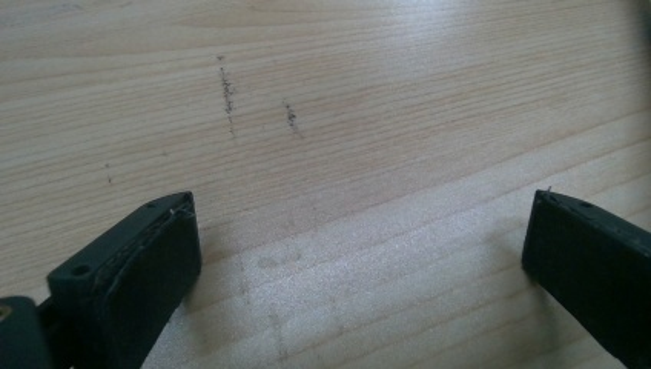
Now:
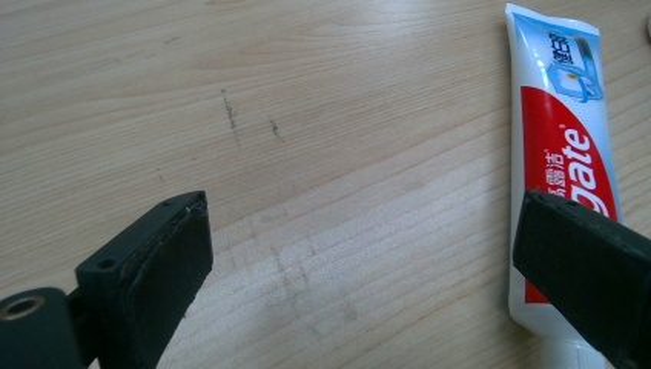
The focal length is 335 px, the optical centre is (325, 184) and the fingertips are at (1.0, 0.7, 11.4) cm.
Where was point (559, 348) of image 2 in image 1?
out of view
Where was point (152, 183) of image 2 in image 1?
[96, 187]
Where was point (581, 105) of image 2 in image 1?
out of view
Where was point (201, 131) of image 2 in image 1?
[182, 113]
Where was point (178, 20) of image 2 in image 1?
out of view
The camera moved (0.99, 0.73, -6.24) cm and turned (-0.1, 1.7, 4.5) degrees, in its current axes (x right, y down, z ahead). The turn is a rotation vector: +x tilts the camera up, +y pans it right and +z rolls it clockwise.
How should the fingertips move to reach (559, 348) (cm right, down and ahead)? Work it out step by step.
In image 1: out of view, so can't triangulate
Depth by eye ≈ 11.9 cm
Right of the camera = (x - centre x) × depth / focal length = (559 - 325) × 11.9 / 335 = 8.3 cm
Down from the camera = (y - centre y) × depth / focal length = (348 - 184) × 11.9 / 335 = 5.8 cm
From the fingertips = (right, down, depth) - fingertips = (8.3, 5.8, 11.9) - (1.0, 0.7, 11.4) = (7.3, 5.1, 0.5) cm
Between the fingers? no
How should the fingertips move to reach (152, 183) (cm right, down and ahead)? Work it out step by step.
In image 1: (96, 187)
Lens distortion: small
Without the rotation = (96, 187) rotated by (0.1, -1.7, -4.5) degrees = (82, 205)
Disparity in x = 82 - 152 = -70 px
Pixels from centre = 82 - 325 = -243 px
Depth = (focal length × move right - pixels from centre × move ahead) / disparity = (335 × 0.99 - (-243) × (-6.24)) / (-70) = (331.65 - 1516.32) / (-70) = -1184.67 / (-70) = 16.9 cm
Right of the camera = (x - centre x) × depth / focal length = (152 - 325) × 16.9 / 335 = -8.7 cm
Down from the camera = (y - centre y) × depth / focal length = (183 - 184) × 16.9 / 335 = -0.1 cm
From the fingertips = (right, down, depth) - fingertips = (-8.7, -0.1, 16.9) - (1.0, 0.7, 11.4) = (-9.7, -0.8, 5.5) cm
Between the fingers? no
